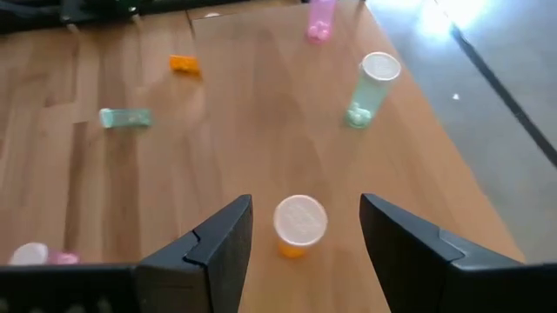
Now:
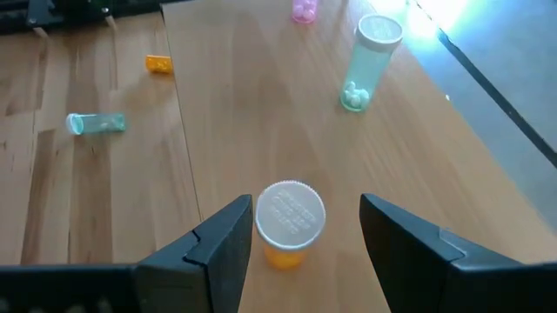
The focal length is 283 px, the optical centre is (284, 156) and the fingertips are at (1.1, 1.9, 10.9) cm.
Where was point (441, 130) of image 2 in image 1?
[429, 149]
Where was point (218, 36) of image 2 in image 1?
[242, 52]
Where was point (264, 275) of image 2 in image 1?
[276, 263]
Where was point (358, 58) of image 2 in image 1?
[361, 89]
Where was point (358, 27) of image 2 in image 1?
[362, 64]
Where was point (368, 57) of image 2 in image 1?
[369, 89]
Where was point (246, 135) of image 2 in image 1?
[264, 144]
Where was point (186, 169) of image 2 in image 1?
[206, 164]
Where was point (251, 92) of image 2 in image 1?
[269, 106]
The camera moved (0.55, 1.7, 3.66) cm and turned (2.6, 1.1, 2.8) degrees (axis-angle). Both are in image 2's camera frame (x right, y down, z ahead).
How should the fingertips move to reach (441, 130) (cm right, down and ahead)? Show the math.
In image 1: (429, 149)
Lens distortion: small
Without the rotation = (429, 149) rotated by (-2.6, -1.1, -2.8) degrees = (422, 155)
Shift in y = 155 - 130 = 25 px
Pixels from centre = 155 - 156 = -1 px
Depth = (focal length * move down - pixels from centre * move ahead) / shift = (283 * 1.7 - (-1) * 3.66) / 25 = (481.1 - (-3.66)) / 25 = 484.76 / 25 = 19.4 cm
Right of the camera = (x - centre x) * depth / focal length = (441 - 284) * 19.4 / 283 = 10.8 cm
Down from the camera = (y - centre y) * depth / focal length = (130 - 156) * 19.4 / 283 = -1.8 cm
Offset = (right, down, depth) - fingertips = (10.8, -1.8, 19.4) - (1.1, 1.9, 10.9) = (9.7, -3.7, 8.5) cm
Is that point where the fingertips would close? no
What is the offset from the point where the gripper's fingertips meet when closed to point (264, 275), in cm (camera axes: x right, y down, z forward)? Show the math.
In image 1: (276, 263)
Lens distortion: small
Without the rotation = (276, 263) rotated by (-2.6, -1.1, -2.8) degrees = (276, 278)
Shift in x = 276 - 264 = 12 px
Pixels from centre = 276 - 284 = -8 px
Depth = (focal length * move right - pixels from centre * move ahead) / shift = (283 * 0.55 - (-8) * 3.66) / 12 = (155.65 - (-29.28)) / 12 = 184.93 / 12 = 15.4 cm
Right of the camera = (x - centre x) * depth / focal length = (264 - 284) * 15.4 / 283 = -1.1 cm
Down from the camera = (y - centre y) * depth / focal length = (275 - 156) * 15.4 / 283 = 6.5 cm
Offset = (right, down, depth) - fingertips = (-1.1, 6.5, 15.4) - (1.1, 1.9, 10.9) = (-2.2, 4.6, 4.5) cm
Is that point where the fingertips would close? no
